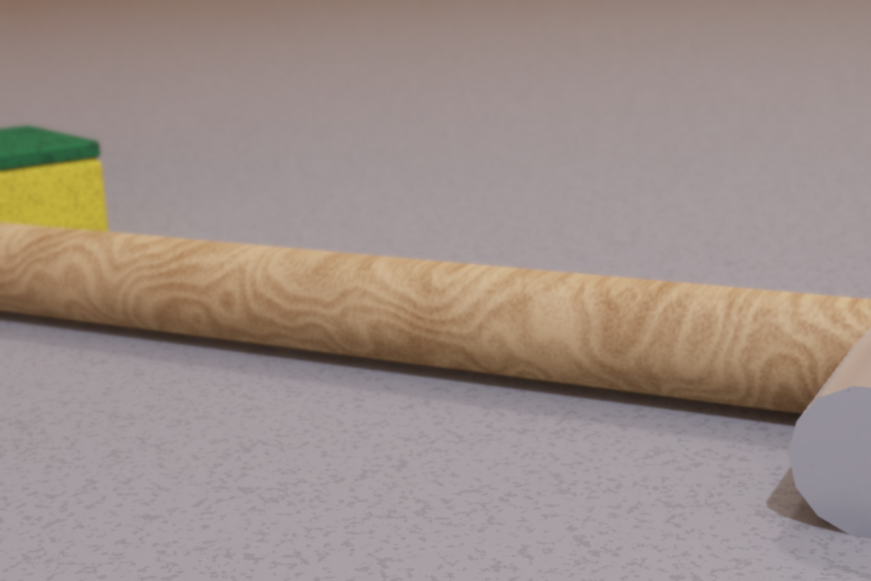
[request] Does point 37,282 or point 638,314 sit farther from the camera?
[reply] Point 37,282
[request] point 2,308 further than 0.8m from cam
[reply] No
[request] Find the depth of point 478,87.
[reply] 0.901m
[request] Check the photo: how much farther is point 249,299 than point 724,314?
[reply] 0.052m
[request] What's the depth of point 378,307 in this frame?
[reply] 0.314m
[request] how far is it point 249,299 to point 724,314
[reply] 0.117m
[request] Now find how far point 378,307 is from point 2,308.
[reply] 0.125m
